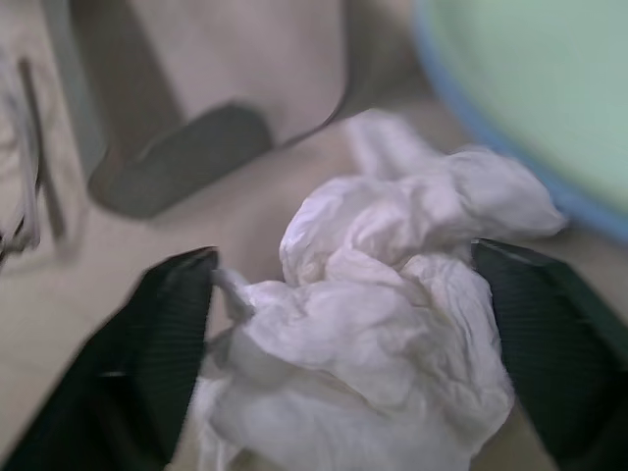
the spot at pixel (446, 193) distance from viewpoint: 3.8 inches
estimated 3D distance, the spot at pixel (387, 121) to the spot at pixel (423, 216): 1.4 inches
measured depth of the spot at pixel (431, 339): 3.2 inches
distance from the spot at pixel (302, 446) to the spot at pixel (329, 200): 2.2 inches
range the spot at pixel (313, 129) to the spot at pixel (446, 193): 2.4 inches
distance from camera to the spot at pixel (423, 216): 3.8 inches
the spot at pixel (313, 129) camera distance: 5.5 inches
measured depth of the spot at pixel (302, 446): 3.0 inches
